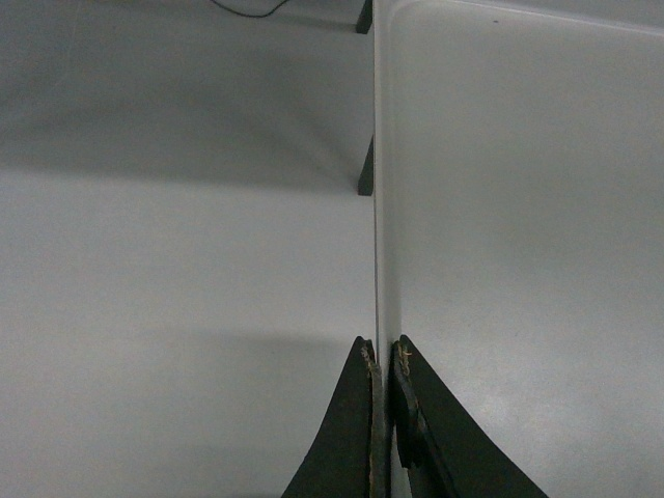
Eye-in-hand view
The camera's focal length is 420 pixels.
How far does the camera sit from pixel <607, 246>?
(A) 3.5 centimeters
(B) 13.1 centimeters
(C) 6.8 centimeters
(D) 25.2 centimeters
(B) 13.1 centimeters
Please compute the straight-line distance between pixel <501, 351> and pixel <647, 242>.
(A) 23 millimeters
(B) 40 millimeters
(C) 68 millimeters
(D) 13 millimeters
(C) 68 millimeters
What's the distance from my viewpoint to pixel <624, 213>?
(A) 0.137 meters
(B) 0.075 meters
(A) 0.137 meters
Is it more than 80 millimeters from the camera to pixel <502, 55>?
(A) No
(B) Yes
(B) Yes
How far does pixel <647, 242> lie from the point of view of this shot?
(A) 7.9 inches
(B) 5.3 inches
(B) 5.3 inches
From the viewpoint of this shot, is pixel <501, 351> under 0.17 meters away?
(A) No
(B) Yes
(B) Yes
